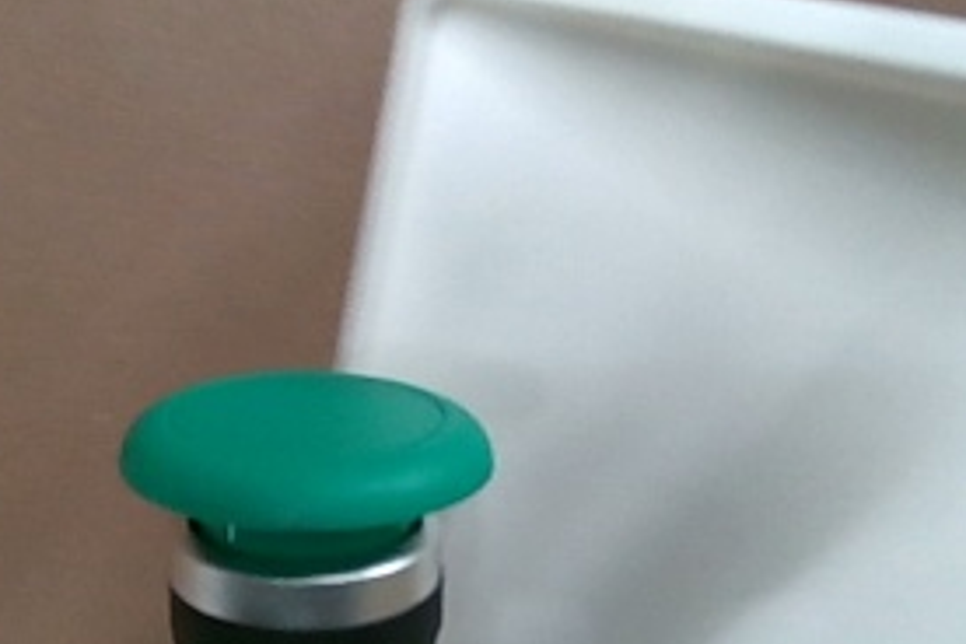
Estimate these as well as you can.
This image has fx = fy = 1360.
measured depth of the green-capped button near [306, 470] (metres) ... 0.138
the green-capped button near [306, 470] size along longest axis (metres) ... 0.039
